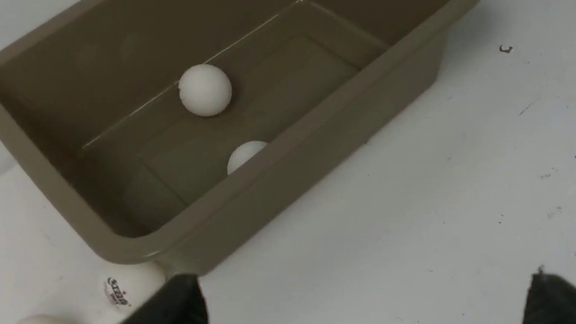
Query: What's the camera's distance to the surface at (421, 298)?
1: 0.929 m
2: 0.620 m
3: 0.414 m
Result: 3
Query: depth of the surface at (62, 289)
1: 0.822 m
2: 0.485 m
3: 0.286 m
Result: 2
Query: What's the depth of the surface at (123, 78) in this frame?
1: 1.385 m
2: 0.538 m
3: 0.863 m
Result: 2
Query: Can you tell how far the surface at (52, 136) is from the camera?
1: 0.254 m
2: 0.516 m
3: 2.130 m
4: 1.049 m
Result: 2
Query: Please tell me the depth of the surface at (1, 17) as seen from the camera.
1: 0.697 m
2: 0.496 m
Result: 2
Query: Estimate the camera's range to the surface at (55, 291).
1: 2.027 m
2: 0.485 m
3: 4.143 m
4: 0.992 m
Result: 2
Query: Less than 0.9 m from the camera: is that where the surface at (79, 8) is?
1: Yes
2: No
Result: 1
